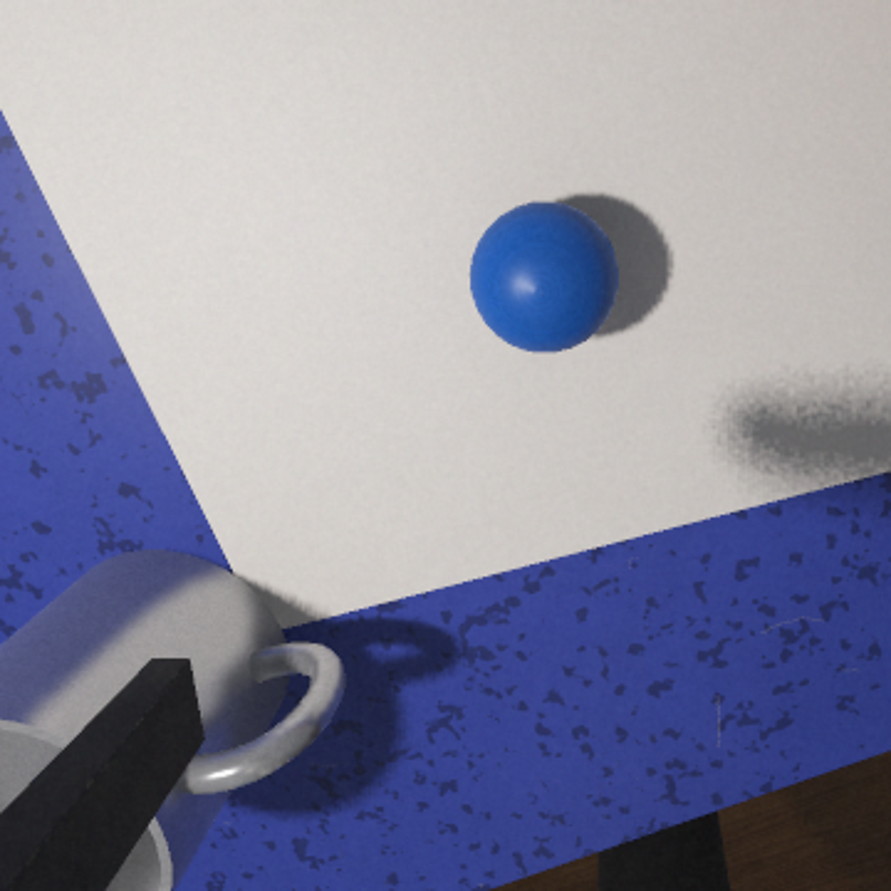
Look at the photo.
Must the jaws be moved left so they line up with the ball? yes
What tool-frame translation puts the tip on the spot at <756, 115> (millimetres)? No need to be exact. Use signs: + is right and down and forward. (+44, -78, +151)
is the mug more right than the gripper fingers no
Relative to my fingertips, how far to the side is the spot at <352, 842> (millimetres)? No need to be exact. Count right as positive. -90
